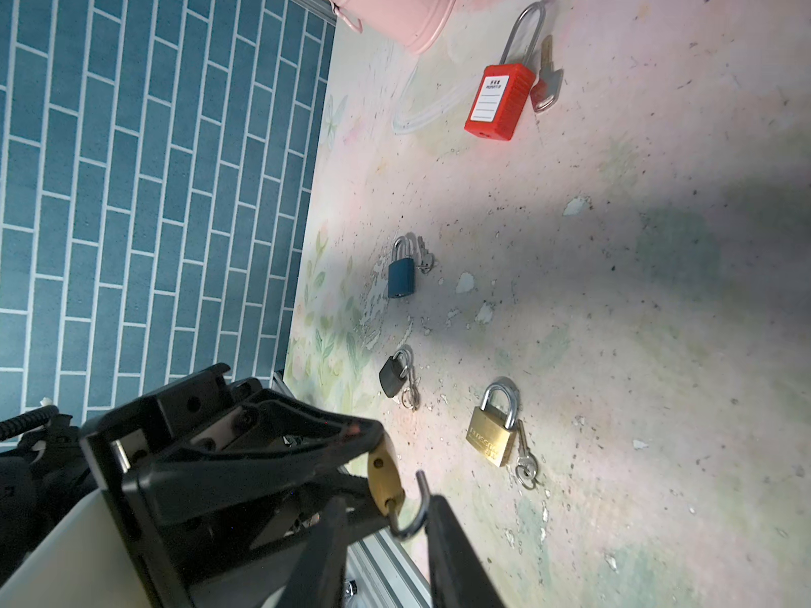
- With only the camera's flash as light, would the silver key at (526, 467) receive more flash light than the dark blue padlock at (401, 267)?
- Yes
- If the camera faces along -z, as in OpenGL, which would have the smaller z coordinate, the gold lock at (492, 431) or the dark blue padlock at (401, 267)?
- The dark blue padlock
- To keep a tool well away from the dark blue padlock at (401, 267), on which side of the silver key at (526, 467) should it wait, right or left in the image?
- Right
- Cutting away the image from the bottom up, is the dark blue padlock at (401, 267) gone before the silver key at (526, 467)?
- No
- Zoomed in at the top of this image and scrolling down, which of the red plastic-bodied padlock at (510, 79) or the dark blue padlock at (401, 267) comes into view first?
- The red plastic-bodied padlock
